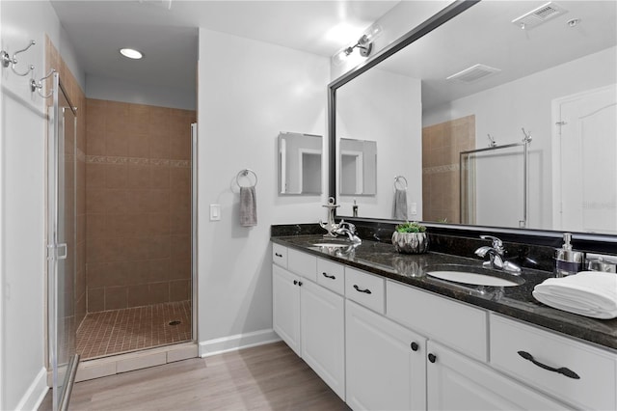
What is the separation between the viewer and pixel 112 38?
262cm

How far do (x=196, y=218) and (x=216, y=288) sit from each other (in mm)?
570

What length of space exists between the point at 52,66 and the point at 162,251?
209 centimetres

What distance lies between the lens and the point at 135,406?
73.4 inches

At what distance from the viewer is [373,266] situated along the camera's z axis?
1474 millimetres

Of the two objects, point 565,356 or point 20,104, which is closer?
point 565,356

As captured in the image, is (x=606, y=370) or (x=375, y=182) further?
(x=375, y=182)

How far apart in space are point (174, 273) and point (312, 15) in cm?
300

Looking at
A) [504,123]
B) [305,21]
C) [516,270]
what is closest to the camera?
[516,270]

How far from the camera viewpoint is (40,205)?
1924 mm

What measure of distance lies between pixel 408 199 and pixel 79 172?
289 centimetres

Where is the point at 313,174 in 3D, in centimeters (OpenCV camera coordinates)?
(5, -28, 288)

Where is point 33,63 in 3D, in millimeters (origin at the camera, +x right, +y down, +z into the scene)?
(-1535, -793, 1811)

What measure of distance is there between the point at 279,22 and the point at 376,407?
2.49 meters

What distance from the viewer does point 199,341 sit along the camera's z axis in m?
2.47

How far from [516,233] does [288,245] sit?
55.5 inches

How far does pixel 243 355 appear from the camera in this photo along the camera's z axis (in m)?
2.48

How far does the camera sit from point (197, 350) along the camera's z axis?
2467mm

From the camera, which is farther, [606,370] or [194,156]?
[194,156]

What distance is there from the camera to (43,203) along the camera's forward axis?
1993 mm

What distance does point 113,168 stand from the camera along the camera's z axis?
3455 millimetres

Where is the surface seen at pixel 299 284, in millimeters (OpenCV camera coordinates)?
(-62, 528, 2180)

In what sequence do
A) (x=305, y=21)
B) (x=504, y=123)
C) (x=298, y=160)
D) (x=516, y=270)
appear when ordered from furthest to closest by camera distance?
1. (x=298, y=160)
2. (x=305, y=21)
3. (x=504, y=123)
4. (x=516, y=270)
